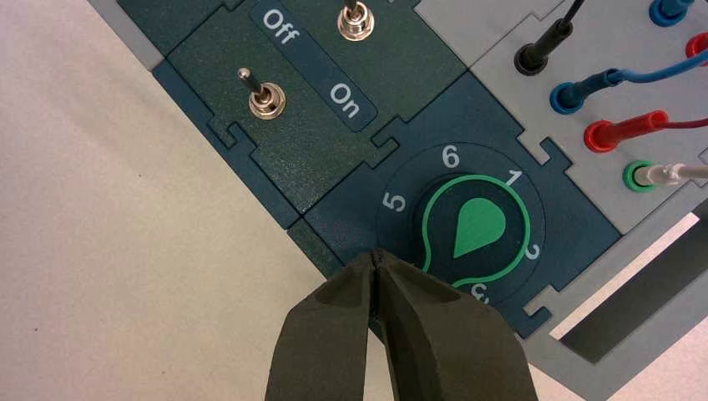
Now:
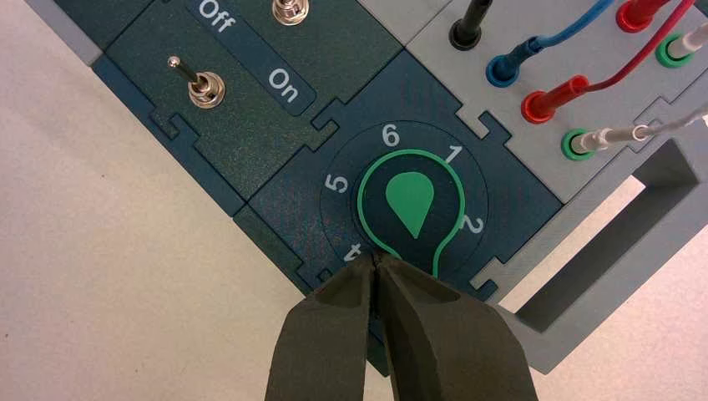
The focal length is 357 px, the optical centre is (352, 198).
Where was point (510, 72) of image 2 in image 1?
[578, 100]
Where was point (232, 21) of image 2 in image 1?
[296, 33]
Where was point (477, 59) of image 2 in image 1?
[542, 85]
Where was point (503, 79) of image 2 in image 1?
[569, 107]
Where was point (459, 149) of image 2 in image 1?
[519, 174]
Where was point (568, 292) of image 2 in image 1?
[620, 323]
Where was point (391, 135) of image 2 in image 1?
[451, 157]
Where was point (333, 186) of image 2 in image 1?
[390, 205]
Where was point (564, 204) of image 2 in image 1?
[623, 235]
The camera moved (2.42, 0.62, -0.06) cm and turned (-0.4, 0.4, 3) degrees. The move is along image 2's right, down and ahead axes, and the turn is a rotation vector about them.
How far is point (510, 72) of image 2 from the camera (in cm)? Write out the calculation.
In image 1: (578, 100)
Lens distortion: small
With the camera's turn undone = (578, 100) rotated by (0.4, -0.4, -3) degrees = (570, 86)
Disparity in x = 570 − 510 = 60 px
Pixels from centre = 570 − 352 = 218 px
Depth = (focal length × move right − pixels from centre × move ahead) / disparity = (357 × 2.42 − 218 × (-0.06)) / 60 = (863.94 − (-13.08)) / 60 = 877.02 / 60 = 14.6 cm
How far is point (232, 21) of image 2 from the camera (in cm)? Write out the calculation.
In image 1: (296, 33)
Lens distortion: small
With the camera's turn undone = (296, 33) rotated by (0.4, -0.4, -3) degrees = (285, 33)
Disparity in x = 285 − 232 = 53 px
Pixels from centre = 285 − 352 = -67 px
Depth = (focal length × move right − pixels from centre × move ahead) / disparity = (357 × 2.42 − (-67) × (-0.06)) / 53 = (863.94 − 4.02) / 53 = 859.92 / 53 = 16.2 cm
